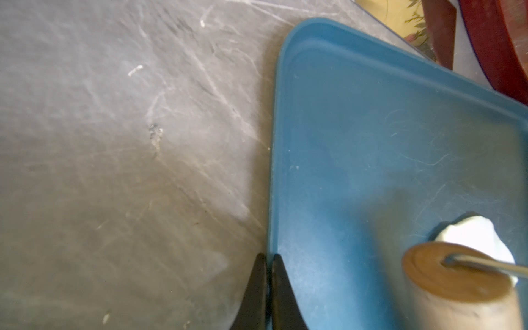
- approach-axis distance from the gripper tips to the blue board at (371,128): 0.061 m
- L/R of the blue board at (371,128) w.r.t. gripper: Right
